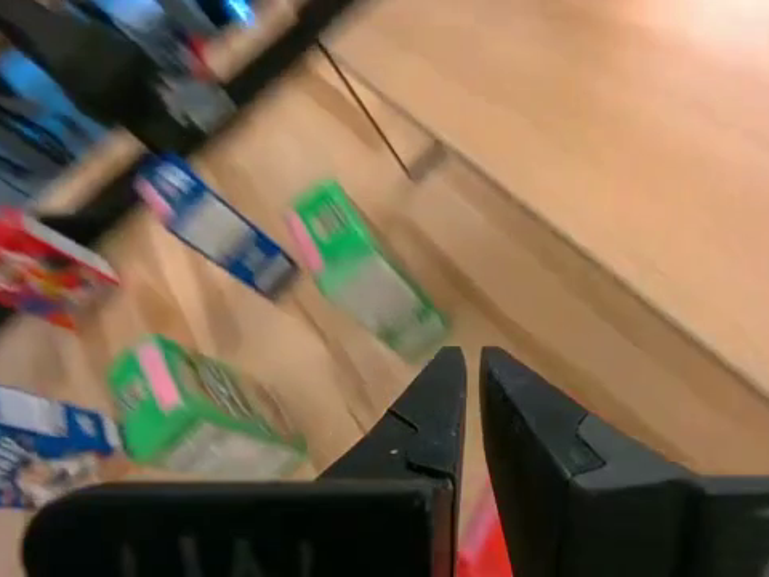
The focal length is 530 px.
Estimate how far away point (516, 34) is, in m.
0.283
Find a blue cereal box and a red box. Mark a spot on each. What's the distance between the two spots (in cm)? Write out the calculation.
Blue cereal box: at (197, 215), depth ≈ 37.1 cm
Red box: at (15, 263), depth ≈ 48.2 cm
Gap in the image plane ≈ 22.3 cm
Depth gap = 48.2 - 37.1 = 11.1 cm
Straight-line distance = √(gap in the image plane² + depth gap²) = √(22.3² + 11.1²) = 24.9 cm
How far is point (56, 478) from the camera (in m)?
0.398
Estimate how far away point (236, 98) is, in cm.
63.9
